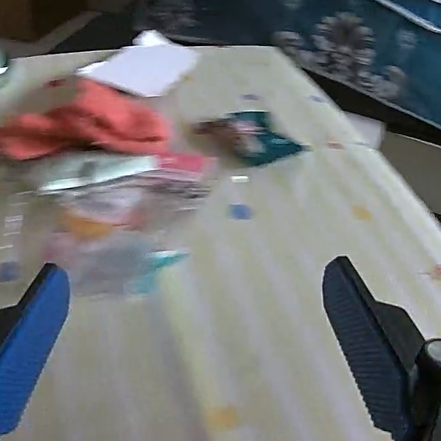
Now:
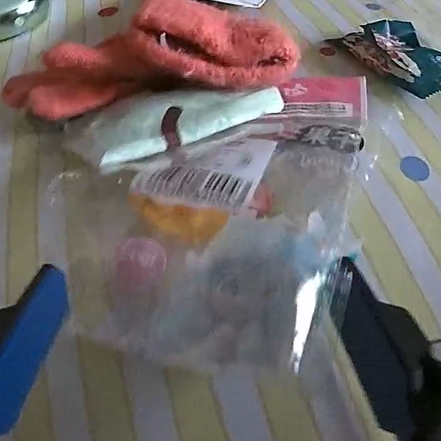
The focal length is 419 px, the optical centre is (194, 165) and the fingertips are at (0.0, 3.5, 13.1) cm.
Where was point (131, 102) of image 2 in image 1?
[66, 154]
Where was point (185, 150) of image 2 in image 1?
[93, 188]
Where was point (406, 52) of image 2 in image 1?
[253, 136]
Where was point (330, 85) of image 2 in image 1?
[190, 155]
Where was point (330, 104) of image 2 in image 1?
[186, 168]
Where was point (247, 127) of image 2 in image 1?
[131, 178]
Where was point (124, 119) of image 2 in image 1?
[60, 164]
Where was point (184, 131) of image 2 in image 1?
[94, 176]
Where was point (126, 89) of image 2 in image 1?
[63, 146]
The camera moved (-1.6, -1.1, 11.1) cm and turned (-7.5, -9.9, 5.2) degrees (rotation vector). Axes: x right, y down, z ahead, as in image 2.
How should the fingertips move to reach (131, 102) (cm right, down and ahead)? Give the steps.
In image 1: (66, 154)
Lens distortion: small
With the camera's turn undone = (66, 154) rotated by (7.5, 9.9, -5.2) degrees = (138, 108)
Disparity in x = 138 - 131 = 7 px, too small to triangulate
Depth by eye ~ 16.9 cm
Right of the camera = (x - centre x) * depth / focal length = (131 - 194) * 16.9 / 419 = -2.5 cm
Down from the camera = (y - centre y) * depth / focal length = (102 - 165) * 16.9 / 419 = -2.5 cm
From the fingertips = (right, down, depth) - fingertips = (-2.5, -2.5, 16.9) - (0.0, 3.5, 13.1) = (-2.5, -6.0, 3.8) cm
Between the fingers? no
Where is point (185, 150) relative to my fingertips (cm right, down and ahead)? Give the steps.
In image 1: (93, 188)
Lens distortion: too large to triangulate
Depth by eye ~ 13.7 cm
Right of the camera = (x - centre x) * depth / focal length = (185 - 194) * 13.7 / 419 = -0.3 cm
Down from the camera = (y - centre y) * depth / focal length = (150 - 165) * 13.7 / 419 = -0.5 cm
From the fingertips = (right, down, depth) - fingertips = (-0.3, -0.5, 13.7) - (0.0, 3.5, 13.1) = (-0.3, -4.0, 0.6) cm
Between the fingers? no
